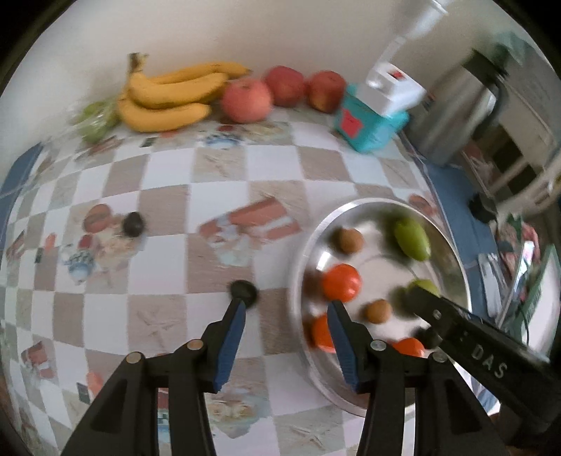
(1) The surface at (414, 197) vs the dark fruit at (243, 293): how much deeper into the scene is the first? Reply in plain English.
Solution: It's 105 mm deeper.
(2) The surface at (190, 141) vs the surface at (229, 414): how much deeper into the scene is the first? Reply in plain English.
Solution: It's 101 mm deeper.
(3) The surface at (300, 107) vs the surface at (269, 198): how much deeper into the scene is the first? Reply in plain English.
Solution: It's 86 mm deeper.
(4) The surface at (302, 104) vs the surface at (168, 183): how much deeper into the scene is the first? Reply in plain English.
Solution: It's 104 mm deeper.
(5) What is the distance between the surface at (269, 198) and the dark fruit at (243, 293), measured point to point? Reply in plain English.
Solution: approx 111 mm
